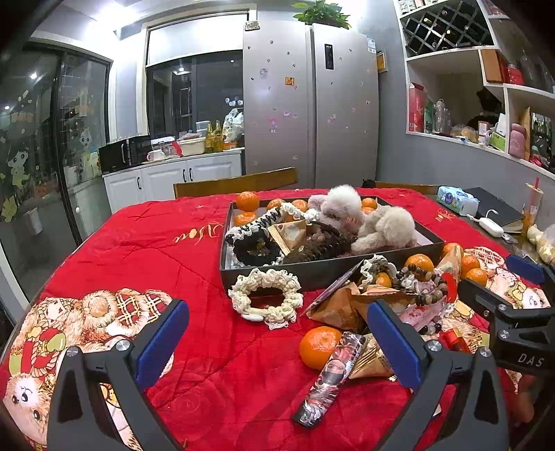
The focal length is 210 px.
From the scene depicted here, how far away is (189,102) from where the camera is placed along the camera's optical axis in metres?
1.659

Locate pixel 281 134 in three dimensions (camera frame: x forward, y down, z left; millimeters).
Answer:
(1172, -621, -19)

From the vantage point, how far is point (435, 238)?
0.267m

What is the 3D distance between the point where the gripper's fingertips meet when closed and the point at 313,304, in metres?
0.073

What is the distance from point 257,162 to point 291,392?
1.256 meters

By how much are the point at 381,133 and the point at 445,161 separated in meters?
0.605

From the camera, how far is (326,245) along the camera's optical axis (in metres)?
0.267

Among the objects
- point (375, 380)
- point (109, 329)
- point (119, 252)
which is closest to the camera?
point (375, 380)

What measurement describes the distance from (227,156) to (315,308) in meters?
1.615

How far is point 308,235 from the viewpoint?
11.57 inches

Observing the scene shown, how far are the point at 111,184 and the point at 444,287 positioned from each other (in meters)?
2.199

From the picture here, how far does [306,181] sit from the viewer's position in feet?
4.362

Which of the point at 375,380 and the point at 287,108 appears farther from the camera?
the point at 287,108

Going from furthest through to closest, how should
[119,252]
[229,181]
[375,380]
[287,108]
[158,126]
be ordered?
[158,126] > [287,108] > [229,181] > [119,252] > [375,380]

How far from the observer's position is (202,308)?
8.20 inches

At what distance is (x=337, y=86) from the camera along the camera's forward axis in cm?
105.1

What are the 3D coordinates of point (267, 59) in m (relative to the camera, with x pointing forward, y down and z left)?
(0.932, -1.058, 0.062)

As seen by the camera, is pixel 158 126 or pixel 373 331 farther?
pixel 158 126

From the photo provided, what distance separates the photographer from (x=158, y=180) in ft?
5.071

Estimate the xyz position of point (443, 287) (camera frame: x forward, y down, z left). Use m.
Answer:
(0.160, 0.050, -0.164)

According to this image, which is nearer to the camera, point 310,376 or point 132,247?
point 310,376

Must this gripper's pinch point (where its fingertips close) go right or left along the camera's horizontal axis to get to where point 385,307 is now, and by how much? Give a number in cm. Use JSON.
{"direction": "right", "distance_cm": 5.5}

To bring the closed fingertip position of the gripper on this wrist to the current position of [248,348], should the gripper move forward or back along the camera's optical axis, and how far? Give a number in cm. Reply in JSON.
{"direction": "forward", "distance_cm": 3.8}

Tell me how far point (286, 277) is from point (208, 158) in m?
1.610

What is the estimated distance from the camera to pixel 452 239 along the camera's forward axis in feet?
1.073

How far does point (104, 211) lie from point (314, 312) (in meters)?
2.254

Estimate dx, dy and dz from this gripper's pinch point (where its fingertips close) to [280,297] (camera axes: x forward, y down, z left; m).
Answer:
(0.092, 0.030, -0.002)
